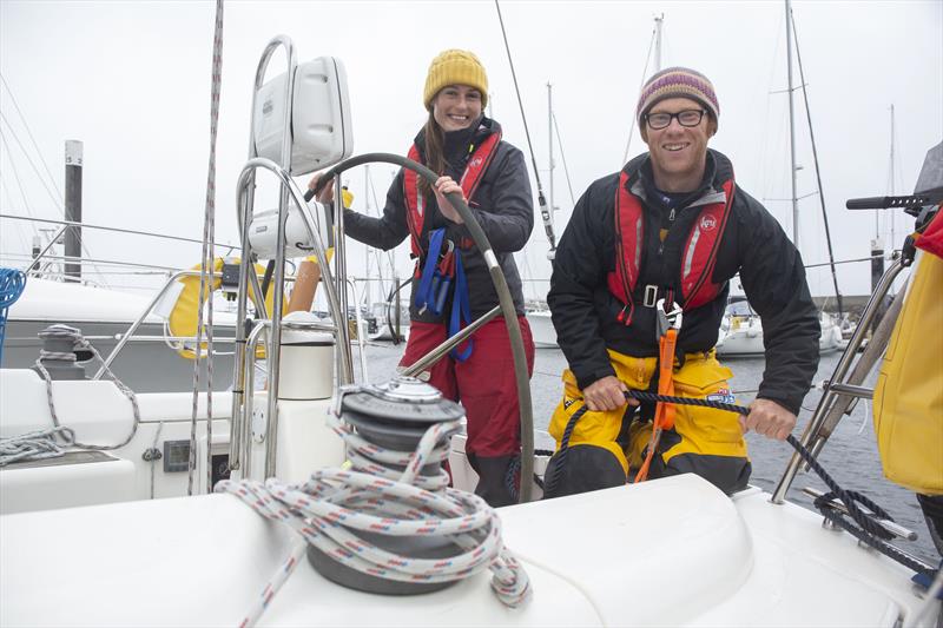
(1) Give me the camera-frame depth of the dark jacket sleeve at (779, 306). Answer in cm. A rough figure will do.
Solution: 215 cm.
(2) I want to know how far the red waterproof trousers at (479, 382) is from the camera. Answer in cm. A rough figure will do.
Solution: 237 cm.
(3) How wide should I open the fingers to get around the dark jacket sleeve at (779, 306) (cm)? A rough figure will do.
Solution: 15 cm.
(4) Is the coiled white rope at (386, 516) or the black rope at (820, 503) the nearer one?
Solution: The coiled white rope.
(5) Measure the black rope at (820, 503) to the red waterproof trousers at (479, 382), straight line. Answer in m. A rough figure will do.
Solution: 0.99 m.
